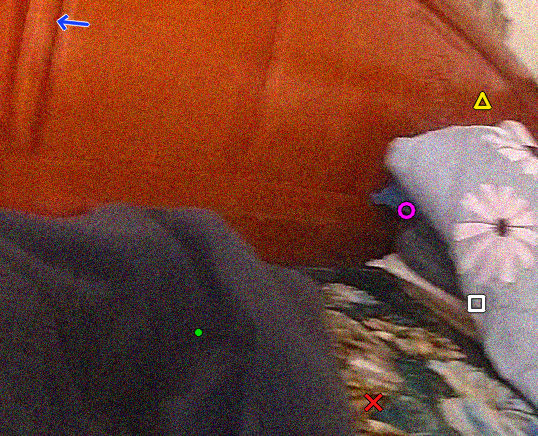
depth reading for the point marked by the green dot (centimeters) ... 26.6
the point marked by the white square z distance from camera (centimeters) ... 64.1
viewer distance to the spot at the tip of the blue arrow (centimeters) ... 42.3
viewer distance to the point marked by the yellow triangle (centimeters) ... 103.2
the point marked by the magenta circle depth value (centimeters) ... 78.5
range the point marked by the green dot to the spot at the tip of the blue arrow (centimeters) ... 33.0
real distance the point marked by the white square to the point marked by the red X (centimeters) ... 27.9
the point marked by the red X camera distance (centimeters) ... 43.9
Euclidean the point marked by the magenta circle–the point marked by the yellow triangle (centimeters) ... 43.7
